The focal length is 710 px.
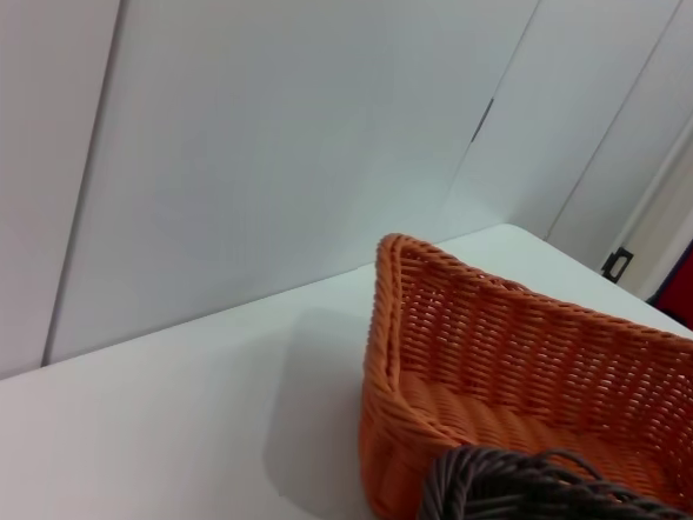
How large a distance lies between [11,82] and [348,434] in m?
0.276

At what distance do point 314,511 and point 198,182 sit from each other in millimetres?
195

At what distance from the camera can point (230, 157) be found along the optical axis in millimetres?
423

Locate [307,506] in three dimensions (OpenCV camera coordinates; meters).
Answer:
(-0.021, 0.133, 0.390)

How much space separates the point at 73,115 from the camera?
0.331 m

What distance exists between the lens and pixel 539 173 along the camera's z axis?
0.857 metres

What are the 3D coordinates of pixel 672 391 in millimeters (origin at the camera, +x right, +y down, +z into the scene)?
(238, 96, 529)

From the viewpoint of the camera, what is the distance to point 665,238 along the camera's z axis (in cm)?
232.3

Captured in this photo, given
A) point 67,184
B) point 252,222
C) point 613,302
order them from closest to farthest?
point 67,184, point 252,222, point 613,302

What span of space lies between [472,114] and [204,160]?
0.992ft

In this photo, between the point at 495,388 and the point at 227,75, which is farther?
the point at 495,388

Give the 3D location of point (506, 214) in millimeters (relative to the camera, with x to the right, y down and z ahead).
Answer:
(191, -54, 856)

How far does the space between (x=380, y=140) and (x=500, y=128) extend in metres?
0.202

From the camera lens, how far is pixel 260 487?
1.278 feet

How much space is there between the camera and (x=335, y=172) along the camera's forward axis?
1.701 feet

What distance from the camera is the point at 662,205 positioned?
2.316 m

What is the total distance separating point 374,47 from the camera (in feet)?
1.531

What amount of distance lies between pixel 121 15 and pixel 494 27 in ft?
1.120

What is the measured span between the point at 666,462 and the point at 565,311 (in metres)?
0.141

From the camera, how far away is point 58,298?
1.281 ft

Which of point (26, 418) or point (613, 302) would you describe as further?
point (613, 302)

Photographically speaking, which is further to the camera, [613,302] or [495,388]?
[613,302]

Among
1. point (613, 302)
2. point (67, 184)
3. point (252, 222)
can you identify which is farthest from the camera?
point (613, 302)
